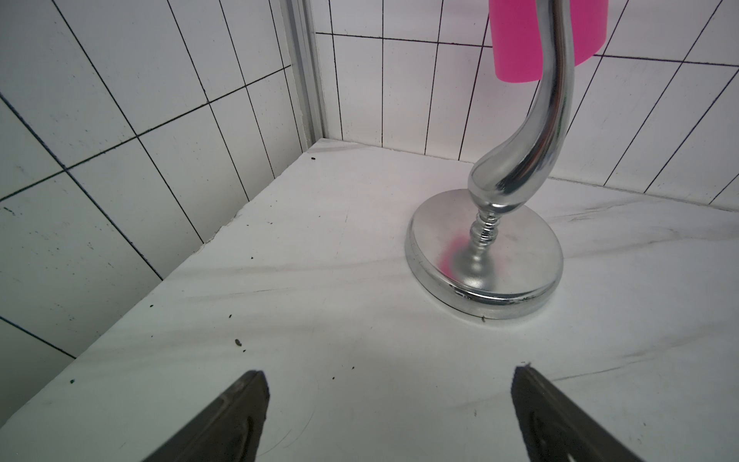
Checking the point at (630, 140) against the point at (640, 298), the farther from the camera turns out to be the point at (630, 140).
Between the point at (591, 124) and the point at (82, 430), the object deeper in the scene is the point at (591, 124).
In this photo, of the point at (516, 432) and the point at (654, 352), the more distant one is the point at (654, 352).
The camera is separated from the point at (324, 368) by 18 cm.
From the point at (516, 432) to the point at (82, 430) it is 26 cm.
